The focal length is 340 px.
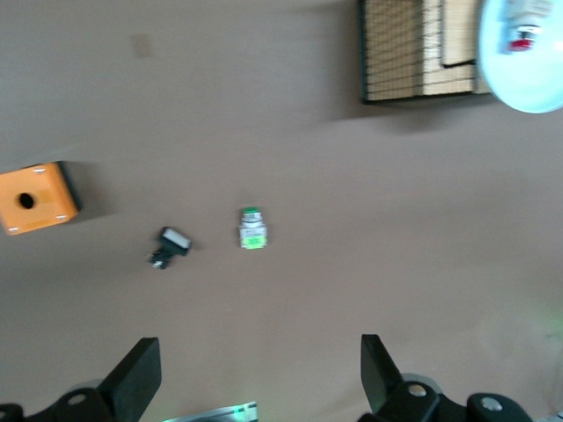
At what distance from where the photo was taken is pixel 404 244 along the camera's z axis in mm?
648

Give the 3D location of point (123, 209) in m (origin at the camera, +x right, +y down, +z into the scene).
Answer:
(-0.246, -0.008, 0.519)

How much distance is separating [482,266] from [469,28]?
0.494 metres

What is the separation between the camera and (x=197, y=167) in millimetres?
526

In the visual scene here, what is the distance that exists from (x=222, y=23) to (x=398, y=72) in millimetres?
255

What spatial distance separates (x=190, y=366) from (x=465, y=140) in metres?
0.649

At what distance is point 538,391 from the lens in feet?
2.814

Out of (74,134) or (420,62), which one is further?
(74,134)

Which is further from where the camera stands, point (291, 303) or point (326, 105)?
point (291, 303)

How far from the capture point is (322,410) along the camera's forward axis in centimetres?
71.8

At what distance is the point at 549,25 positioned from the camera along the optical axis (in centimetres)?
41.1

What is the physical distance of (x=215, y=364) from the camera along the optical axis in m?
0.630

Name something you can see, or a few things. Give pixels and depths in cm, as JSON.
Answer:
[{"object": "plate", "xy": [528, 83], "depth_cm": 42.2}]

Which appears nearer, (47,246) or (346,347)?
(47,246)

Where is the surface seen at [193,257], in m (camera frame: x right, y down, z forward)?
(-0.151, 0.070, 0.564)

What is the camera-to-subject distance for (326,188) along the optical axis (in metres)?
0.583

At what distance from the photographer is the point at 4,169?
47.0 centimetres

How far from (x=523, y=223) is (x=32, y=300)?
0.912 m
